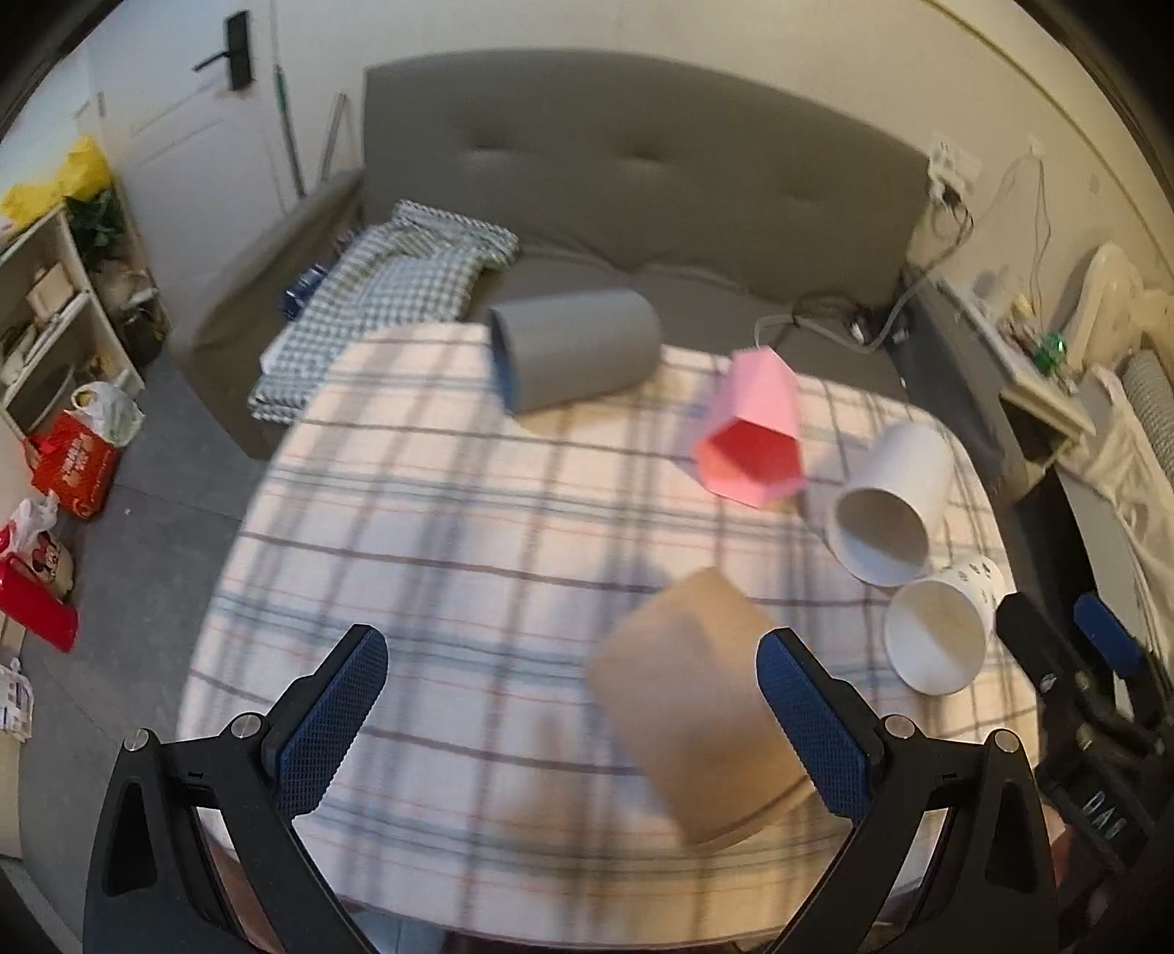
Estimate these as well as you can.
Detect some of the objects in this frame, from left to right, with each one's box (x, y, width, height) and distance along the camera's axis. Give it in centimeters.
1. gray sofa: [170, 51, 756, 407]; 67.4 cm
2. checkered cloth: [178, 324, 860, 623]; 17.0 cm
3. checkered cloth: [249, 200, 270, 224]; 65.6 cm
4. white cup: [825, 422, 129, 165]; 25.4 cm

